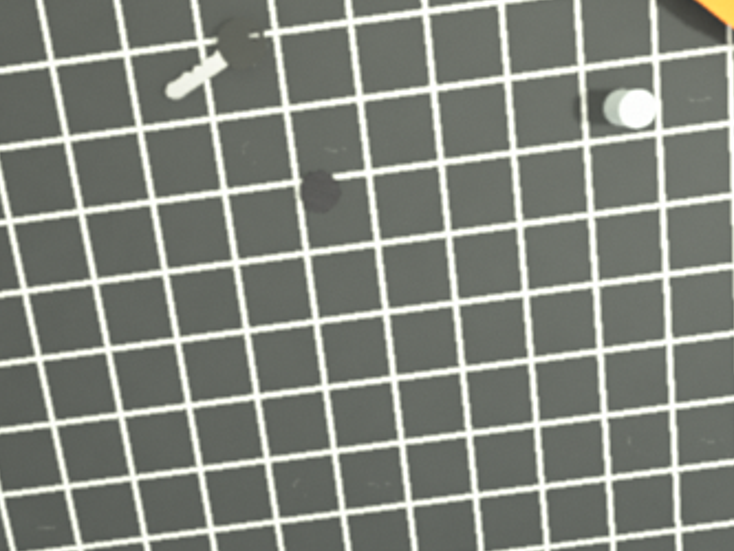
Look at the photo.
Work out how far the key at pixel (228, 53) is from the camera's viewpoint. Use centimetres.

about 38.4 centimetres

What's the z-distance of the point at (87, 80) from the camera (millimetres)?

about 386 millimetres

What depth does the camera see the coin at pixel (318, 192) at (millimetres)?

about 400 millimetres

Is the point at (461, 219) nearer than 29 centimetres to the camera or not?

no

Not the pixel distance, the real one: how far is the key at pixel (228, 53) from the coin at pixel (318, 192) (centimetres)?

about 7.0 centimetres

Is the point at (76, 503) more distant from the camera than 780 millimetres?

no

